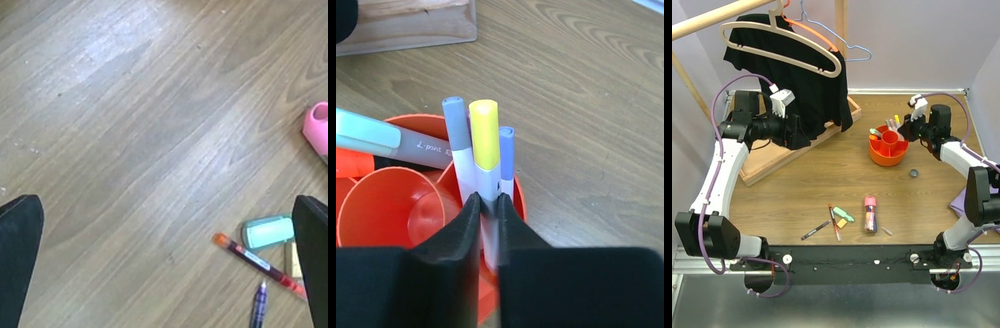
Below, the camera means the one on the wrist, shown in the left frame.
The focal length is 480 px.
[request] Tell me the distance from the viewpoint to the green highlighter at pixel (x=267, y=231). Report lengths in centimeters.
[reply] 42.7 centimetres
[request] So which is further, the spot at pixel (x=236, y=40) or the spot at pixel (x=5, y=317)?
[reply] the spot at pixel (x=236, y=40)
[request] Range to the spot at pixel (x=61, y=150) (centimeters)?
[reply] 38.0 centimetres
